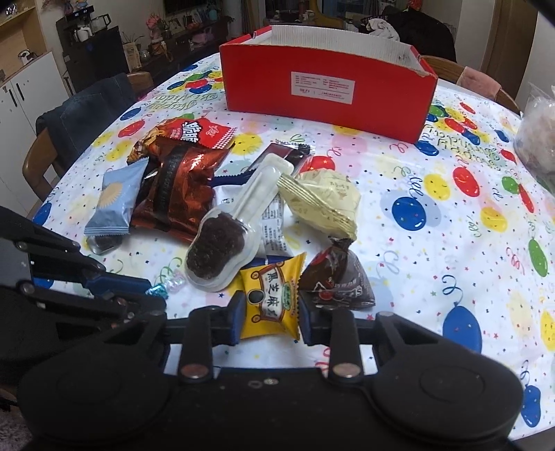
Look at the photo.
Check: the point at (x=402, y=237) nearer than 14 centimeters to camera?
no

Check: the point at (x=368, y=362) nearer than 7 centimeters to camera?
no

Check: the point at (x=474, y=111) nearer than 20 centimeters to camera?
no

